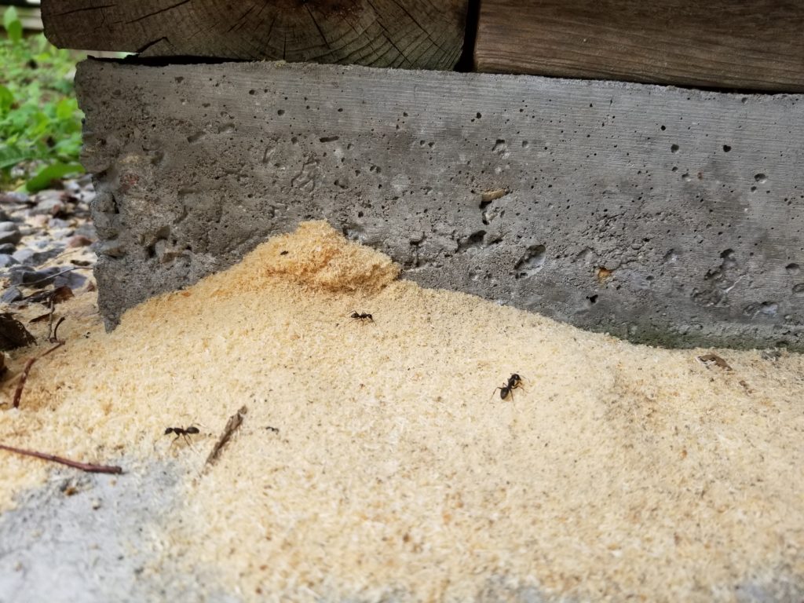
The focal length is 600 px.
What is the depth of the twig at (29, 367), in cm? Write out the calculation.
Edge pixels: (60, 341), (12, 407)
Real size ≈ 3.1 cm
Size in the image = √((60 − 12)² + (407 − 341)²) = 82 px
Depth = focal length × real size ÷ size in the image = 600 × 3.1 ÷ 82 = 22.7 cm
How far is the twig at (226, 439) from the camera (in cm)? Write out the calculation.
Edge pixels: (246, 406), (204, 467)
Real size ≈ 2.3 cm
Size in the image = √((246 − 204)² + (467 − 406)²) = 74 px
Depth = focal length × real size ÷ size in the image = 600 × 2.3 ÷ 74 = 18.6 cm
